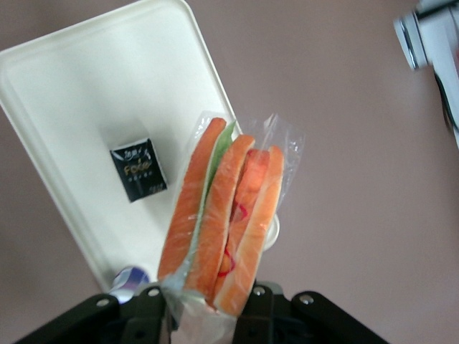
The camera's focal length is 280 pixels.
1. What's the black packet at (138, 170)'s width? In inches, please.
2.0in
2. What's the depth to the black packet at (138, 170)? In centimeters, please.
35.8cm
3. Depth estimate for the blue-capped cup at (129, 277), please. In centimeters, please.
37.4cm
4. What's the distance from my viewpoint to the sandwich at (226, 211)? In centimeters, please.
12.9cm
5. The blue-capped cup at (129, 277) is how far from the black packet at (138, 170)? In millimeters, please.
148mm
